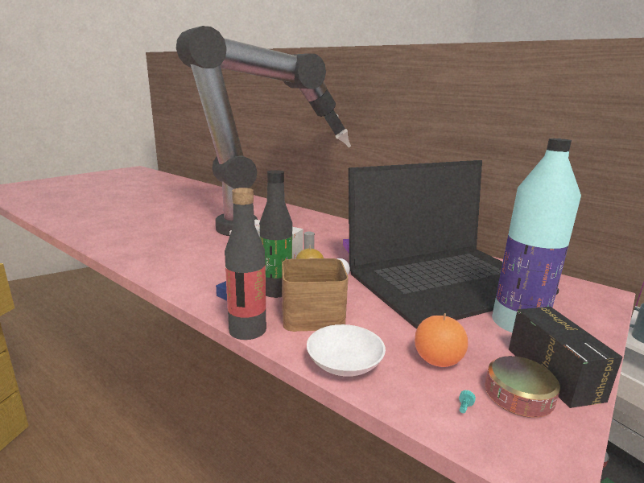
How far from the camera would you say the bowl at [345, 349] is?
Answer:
It's about 63.3 centimeters away.
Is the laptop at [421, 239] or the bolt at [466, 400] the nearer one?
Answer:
The bolt is nearer the lens.
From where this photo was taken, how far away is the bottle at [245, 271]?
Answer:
I'd say 61.5 centimeters.
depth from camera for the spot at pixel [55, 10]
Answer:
Looks like 225.5 centimeters.
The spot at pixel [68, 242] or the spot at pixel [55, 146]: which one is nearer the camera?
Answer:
That would be the spot at pixel [68, 242].
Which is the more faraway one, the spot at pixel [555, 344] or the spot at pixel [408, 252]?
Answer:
The farther one is the spot at pixel [408, 252].
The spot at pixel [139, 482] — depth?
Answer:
Its depth is about 129.9 centimeters.
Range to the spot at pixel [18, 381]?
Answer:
That's 170.5 centimeters.
